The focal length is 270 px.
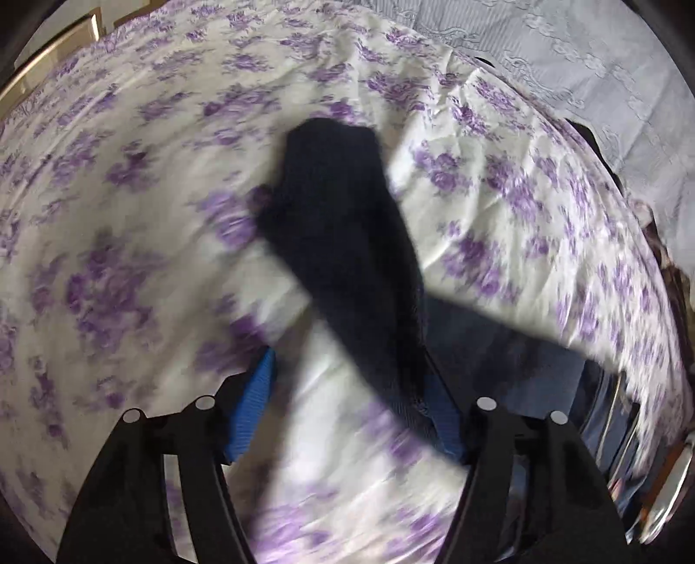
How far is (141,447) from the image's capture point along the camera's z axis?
48 millimetres

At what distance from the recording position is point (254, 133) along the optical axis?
14.6 cm

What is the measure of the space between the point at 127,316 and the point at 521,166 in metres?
0.317

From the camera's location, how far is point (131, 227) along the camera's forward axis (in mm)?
113

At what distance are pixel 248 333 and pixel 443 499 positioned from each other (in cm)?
13.2

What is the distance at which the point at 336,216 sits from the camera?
0.130m

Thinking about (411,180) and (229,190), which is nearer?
(229,190)

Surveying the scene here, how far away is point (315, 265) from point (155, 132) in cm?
16.6

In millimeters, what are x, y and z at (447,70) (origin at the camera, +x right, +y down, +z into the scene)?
(124, -261, 226)

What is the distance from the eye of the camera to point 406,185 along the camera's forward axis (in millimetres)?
153

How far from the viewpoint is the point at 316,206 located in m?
0.132

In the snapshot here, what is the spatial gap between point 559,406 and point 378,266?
0.476 feet

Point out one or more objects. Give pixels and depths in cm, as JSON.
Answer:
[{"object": "dark sleeve", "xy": [343, 243], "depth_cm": 12.7}, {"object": "sheet", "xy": [130, 173], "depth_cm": 12.2}]

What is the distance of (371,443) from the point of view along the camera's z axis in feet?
0.346

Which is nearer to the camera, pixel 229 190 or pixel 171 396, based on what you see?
pixel 171 396

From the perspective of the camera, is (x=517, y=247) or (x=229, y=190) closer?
(x=229, y=190)

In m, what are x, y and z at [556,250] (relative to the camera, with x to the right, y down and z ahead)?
(0.178, -0.029, 0.171)

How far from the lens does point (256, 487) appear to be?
0.087 m
